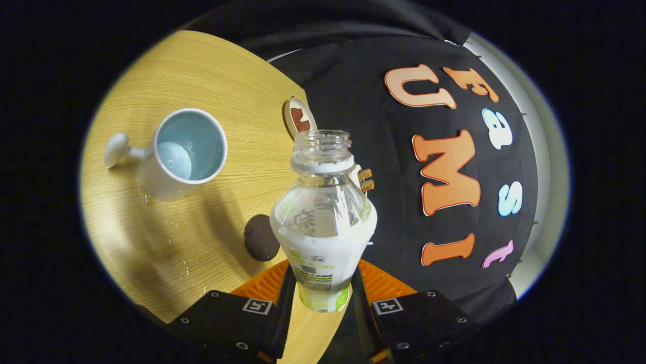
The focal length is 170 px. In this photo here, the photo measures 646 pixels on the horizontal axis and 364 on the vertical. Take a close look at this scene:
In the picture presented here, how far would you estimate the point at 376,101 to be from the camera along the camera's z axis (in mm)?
593

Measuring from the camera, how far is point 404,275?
599 mm

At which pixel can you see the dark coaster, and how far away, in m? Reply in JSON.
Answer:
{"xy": [261, 237], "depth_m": 0.277}

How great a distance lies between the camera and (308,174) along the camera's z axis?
7.9cm

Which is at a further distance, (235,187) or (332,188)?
(235,187)

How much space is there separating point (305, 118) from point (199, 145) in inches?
19.65

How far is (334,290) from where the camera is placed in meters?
0.104

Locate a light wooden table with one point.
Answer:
[207, 75]

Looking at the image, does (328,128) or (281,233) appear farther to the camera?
(328,128)

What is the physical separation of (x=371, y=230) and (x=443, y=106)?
0.739 metres

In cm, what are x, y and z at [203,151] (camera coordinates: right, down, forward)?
(-13.3, -4.0, 15.1)

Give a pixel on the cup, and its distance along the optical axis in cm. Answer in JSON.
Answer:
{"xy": [184, 152], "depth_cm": 15.4}

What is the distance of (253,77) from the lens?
1.100ft

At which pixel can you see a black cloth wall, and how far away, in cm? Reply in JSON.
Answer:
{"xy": [351, 91], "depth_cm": 62.3}

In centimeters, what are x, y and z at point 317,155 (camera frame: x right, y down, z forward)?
(-0.3, -1.4, 7.7)

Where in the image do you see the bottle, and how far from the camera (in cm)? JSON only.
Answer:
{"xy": [322, 225], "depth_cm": 7.6}

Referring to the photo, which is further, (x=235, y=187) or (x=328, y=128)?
(x=328, y=128)

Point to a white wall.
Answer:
(531, 127)

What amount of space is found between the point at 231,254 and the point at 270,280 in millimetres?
155

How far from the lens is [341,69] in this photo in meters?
0.624

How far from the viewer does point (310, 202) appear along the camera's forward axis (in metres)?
0.081

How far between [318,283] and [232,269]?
0.604ft

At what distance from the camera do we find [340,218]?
3.05 inches
